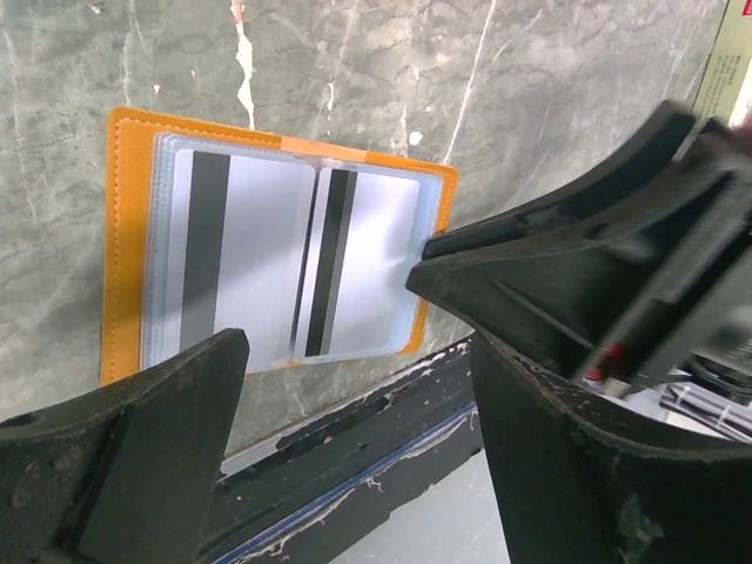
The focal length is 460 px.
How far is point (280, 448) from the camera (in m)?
0.24
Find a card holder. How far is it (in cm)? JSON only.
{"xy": [288, 240], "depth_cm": 19.8}
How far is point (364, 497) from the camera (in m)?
0.29
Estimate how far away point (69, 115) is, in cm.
13.8
